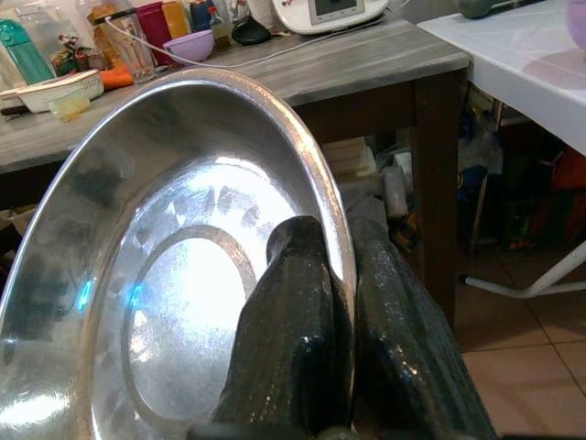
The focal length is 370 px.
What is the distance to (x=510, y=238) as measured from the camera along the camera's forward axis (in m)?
1.029

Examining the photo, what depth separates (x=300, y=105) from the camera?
0.533 meters

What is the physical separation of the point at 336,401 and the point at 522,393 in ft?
3.155

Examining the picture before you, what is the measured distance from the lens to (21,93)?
2.978ft

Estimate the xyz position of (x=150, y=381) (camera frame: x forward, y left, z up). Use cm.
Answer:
(14.9, 5.8, -6.8)

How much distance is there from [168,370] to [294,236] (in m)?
0.098

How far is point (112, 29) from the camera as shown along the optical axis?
0.816 metres

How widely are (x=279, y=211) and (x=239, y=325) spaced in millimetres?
71

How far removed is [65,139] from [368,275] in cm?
70.5

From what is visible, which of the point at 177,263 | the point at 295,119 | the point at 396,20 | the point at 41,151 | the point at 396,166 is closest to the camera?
the point at 295,119

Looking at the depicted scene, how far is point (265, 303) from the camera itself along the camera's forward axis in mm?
64

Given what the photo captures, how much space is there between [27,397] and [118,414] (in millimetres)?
37

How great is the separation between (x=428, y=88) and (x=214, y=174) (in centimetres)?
45.6

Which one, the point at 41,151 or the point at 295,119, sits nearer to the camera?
the point at 295,119

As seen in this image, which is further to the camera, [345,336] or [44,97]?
[44,97]

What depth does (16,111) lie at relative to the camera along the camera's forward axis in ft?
3.138

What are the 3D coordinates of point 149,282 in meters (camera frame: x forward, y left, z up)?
(0.165, 0.064, -0.031)

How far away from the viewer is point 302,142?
89 mm

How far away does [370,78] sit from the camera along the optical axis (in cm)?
50.5

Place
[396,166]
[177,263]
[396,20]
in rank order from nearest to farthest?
[177,263] < [396,20] < [396,166]

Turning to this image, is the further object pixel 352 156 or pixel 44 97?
pixel 352 156

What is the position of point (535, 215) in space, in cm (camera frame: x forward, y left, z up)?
(97.4, -63.4, -0.6)

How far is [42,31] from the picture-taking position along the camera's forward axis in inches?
43.42
